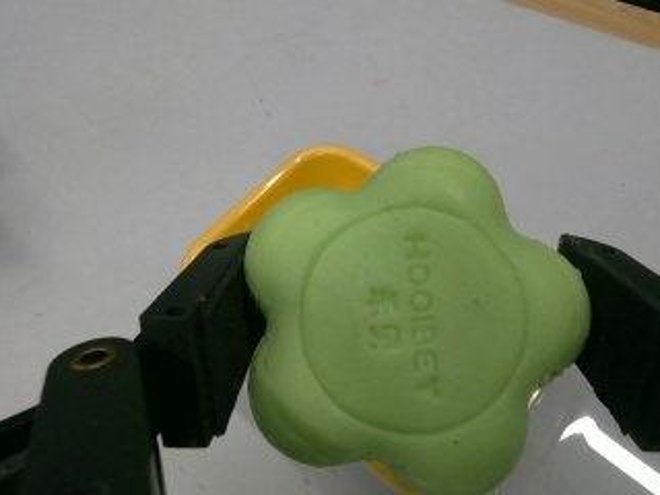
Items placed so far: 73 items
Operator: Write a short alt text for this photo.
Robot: A robot gripper holds a green flower-shaped object above a yellow container on a pale surface.
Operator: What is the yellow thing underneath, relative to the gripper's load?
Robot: The yellow thing is below the green flower-shaped piece held between the black jaws.
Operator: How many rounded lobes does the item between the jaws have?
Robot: It has five rounded lobes.
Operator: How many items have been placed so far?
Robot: 73 items
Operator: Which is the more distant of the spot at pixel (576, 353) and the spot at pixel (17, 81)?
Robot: I'd go with the spot at pixel (17, 81).
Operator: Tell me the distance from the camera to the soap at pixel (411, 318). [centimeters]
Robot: Looks like 6.7 cm.
